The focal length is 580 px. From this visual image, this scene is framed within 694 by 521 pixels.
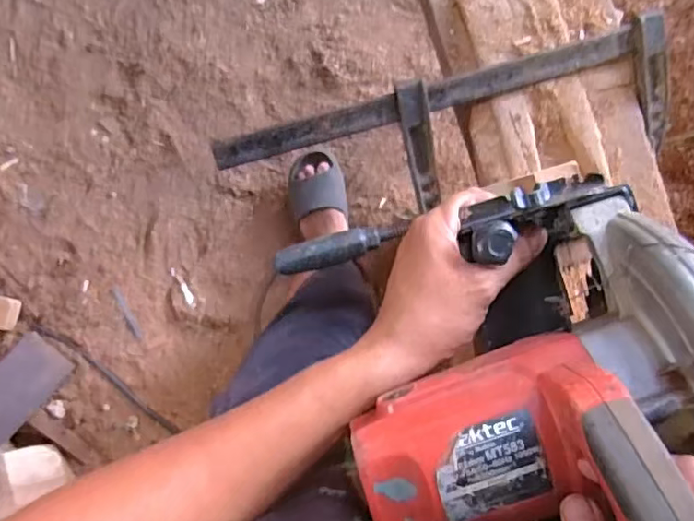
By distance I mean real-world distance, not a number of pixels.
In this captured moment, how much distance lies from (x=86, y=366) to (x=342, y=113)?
0.943m

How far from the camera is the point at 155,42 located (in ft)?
4.223

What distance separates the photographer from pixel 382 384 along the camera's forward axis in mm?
352

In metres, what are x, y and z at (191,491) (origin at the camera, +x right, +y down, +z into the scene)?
(-0.084, 0.127, 0.331)

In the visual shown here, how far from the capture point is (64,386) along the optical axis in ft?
4.141

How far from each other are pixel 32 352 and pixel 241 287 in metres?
0.435

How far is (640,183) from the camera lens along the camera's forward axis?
2.074 feet

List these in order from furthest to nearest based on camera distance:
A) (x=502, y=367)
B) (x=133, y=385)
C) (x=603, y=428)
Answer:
(x=133, y=385)
(x=502, y=367)
(x=603, y=428)

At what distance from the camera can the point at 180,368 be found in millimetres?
1282

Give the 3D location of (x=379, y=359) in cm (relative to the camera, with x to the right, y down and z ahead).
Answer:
(2.1, 6.0, 35.3)

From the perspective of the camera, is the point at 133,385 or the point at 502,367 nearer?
the point at 502,367

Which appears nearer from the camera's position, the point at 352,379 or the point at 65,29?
the point at 352,379

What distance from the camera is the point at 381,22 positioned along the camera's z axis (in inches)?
50.67

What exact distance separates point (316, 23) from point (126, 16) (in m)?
0.405

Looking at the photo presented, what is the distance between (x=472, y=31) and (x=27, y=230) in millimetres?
1068

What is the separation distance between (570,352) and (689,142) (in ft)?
3.415

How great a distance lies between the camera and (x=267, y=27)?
1.284m

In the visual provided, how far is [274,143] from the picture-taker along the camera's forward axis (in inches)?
23.07

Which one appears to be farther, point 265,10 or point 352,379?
point 265,10

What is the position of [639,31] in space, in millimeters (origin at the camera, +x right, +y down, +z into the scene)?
(317, -248, 597)

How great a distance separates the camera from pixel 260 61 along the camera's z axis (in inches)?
50.54

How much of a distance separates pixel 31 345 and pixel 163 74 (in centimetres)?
62.8

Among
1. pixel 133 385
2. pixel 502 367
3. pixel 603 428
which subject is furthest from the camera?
pixel 133 385
